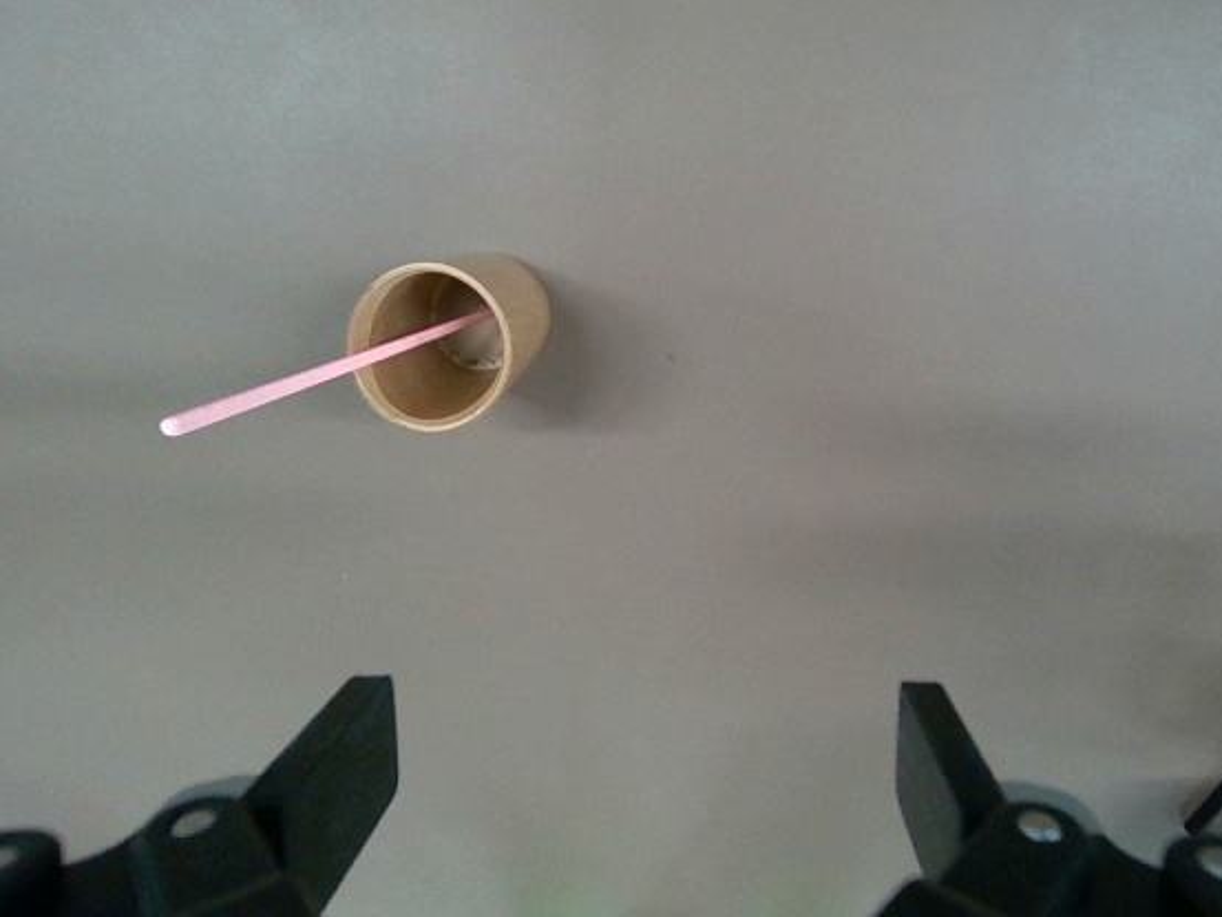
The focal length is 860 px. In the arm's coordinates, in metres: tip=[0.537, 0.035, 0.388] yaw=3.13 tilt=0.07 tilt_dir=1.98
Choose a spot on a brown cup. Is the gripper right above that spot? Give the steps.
Brown cup: at (438, 385)
Going straight down, the gripper lands at: (671, 372)
Error right in the picture ≈ -0.129 m
Error up in the picture ≈ 0.007 m
Picture right, in the arm's axes = (cos(yaw), sin(yaw)) = (cos(3.13), sin(3.13)) = (-1.000, 0.012)
Picture up, in the arm's axes = (-sin(yaw), cos(yaw)) = (-0.012, -1.000)
Move = error right × picture right + error up × picture up = -0.129 × (-1.000, 0.012) + 0.007 × (-0.012, -1.000) = (0.129, -0.009) m
New position = tip + move = (0.537, 0.035) + (0.129, -0.009) = (0.666, 0.026) m
Length of the move = √(0.129² + (-0.009)²) = 0.129 m
Lined up (within 0.02 m)? 0.129 ≥ 0.02, so no
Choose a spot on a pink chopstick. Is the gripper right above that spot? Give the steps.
Pink chopstick: at (208, 414)
Going straight down, the gripper lands at: (671, 372)
Error right in the picture ≈ -0.173 m
Error up in the picture ≈ 0.024 m (measured parallel to the ground, though from here the point appears below the landing spot)
Picture right, in the arm's axes = (cos(yaw), sin(yaw)) = (cos(3.13), sin(3.13)) = (-1.000, 0.012)
Picture up, in the arm's axes = (-sin(yaw), cos(yaw)) = (-0.012, -1.000)
Move = error right × picture right + error up × picture up = -0.173 × (-1.000, 0.012) + 0.024 × (-0.012, -1.000) = (0.173, -0.026) m
New position = tip + move = (0.537, 0.035) + (0.173, -0.026) = (0.710, 0.009) m
Length of the move = √(0.173² + (-0.026)²) = 0.175 m
Lined up (within 0.02 m)? 0.175 ≥ 0.02, so no
